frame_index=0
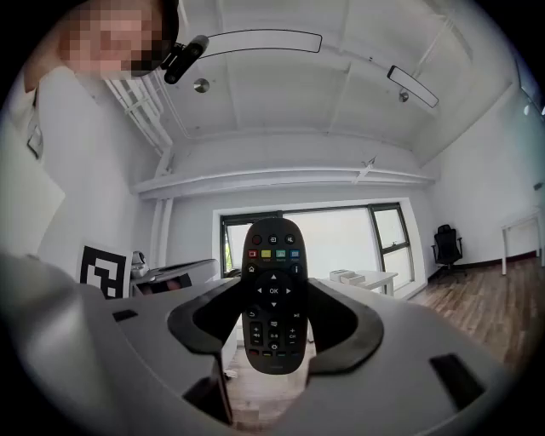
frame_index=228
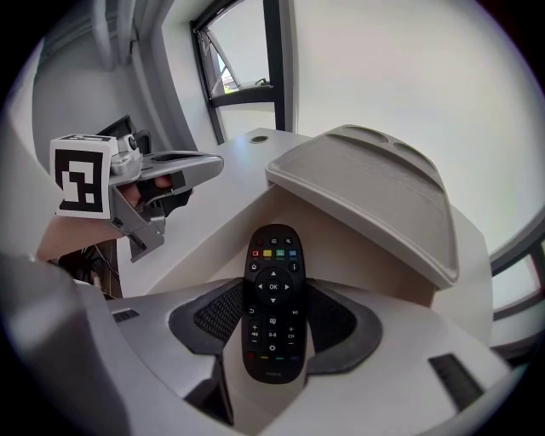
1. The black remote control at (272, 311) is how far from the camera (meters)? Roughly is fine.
approx. 0.1 meters
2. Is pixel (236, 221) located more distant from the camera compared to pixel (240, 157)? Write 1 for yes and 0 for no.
0
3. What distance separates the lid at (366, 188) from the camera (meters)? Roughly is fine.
approx. 0.1 meters
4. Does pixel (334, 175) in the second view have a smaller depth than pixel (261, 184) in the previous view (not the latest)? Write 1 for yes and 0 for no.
1
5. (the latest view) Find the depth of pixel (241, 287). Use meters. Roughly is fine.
approx. 0.1 meters
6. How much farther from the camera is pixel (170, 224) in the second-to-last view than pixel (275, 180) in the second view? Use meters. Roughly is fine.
1.4 meters
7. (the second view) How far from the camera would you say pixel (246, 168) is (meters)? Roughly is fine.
approx. 0.3 meters
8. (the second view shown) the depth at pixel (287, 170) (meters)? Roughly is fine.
approx. 0.1 meters
